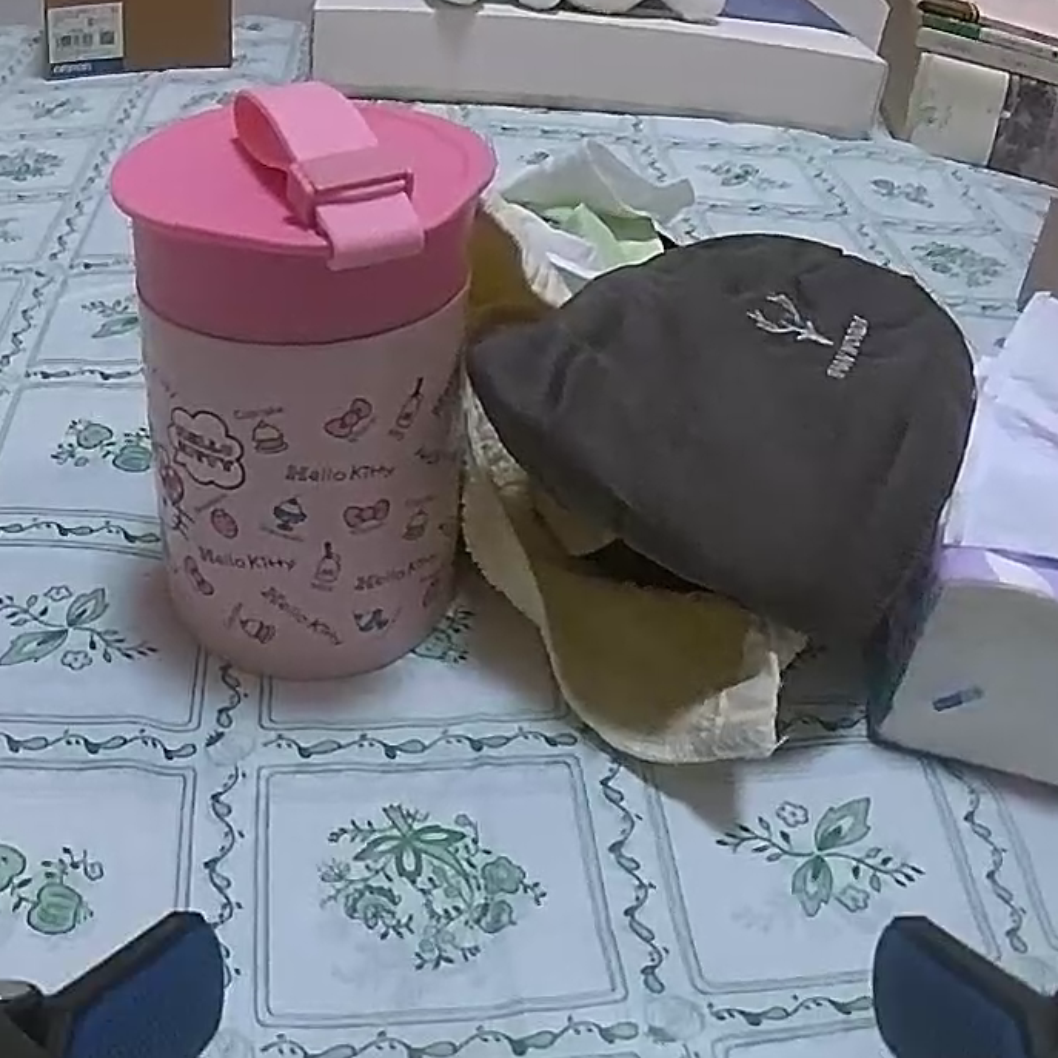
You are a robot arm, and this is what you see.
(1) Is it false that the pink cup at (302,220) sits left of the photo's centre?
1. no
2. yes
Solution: 1
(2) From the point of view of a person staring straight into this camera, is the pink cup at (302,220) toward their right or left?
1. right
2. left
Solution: 1
